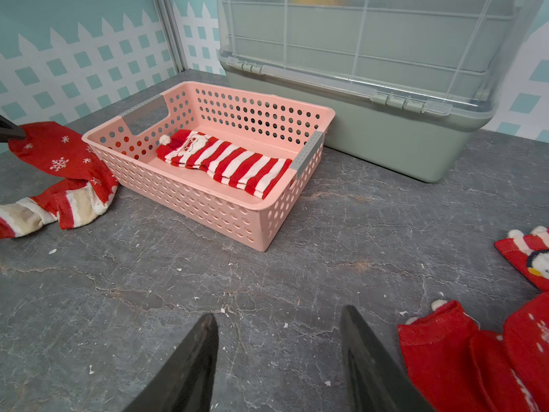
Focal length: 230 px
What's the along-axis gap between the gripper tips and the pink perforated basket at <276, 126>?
35.4 centimetres
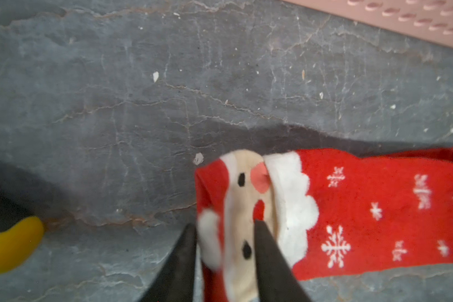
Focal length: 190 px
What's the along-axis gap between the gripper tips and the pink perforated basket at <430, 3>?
8.1 centimetres
